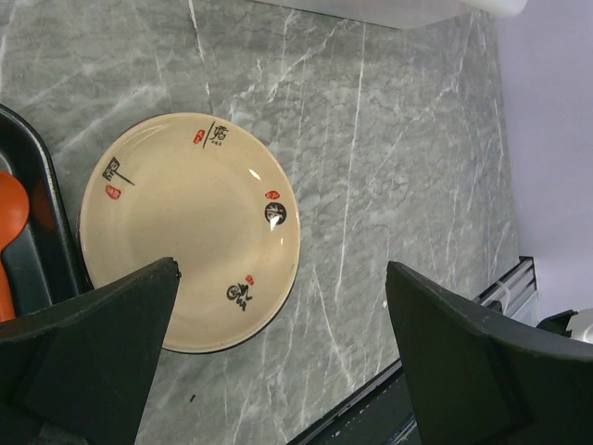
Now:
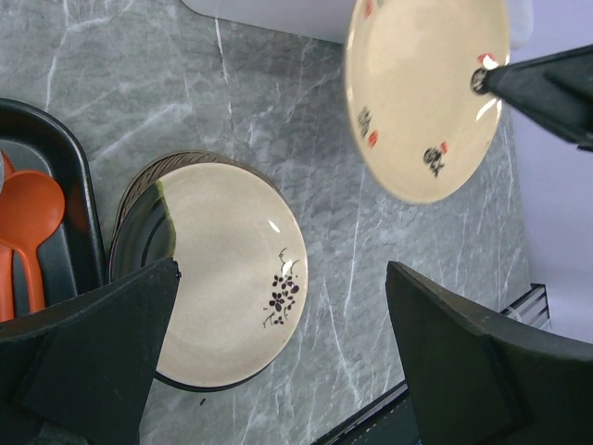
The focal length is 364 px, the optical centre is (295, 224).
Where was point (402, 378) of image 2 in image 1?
[395, 359]
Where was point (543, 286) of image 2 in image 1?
[531, 259]
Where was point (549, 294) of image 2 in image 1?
[537, 266]
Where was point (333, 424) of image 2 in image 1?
[326, 408]
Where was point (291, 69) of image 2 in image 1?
[273, 44]
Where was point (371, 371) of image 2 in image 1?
[363, 354]
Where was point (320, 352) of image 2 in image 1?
[311, 339]
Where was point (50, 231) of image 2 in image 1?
[15, 233]
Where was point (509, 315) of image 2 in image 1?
[498, 290]
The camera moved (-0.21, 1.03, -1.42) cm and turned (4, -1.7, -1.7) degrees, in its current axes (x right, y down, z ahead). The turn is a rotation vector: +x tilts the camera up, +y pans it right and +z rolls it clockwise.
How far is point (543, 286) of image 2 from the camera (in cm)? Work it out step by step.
Match in image 1: (531, 259)
Lens distortion: small
Corrected for the turn = (531, 259) rotated by (-4, 1.7, 1.7) degrees = (548, 293)
Disparity in y = 293 - 286 = 7 px, too small to triangulate
Estimated depth ≈ 72.3 cm
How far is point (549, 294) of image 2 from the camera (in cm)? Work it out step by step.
Match in image 1: (537, 266)
Lens distortion: small
Corrected for the turn = (537, 266) rotated by (-4, 1.7, 1.7) degrees = (554, 301)
Disparity in y = 301 - 294 = 7 px, too small to triangulate
Estimated depth ≈ 72.2 cm
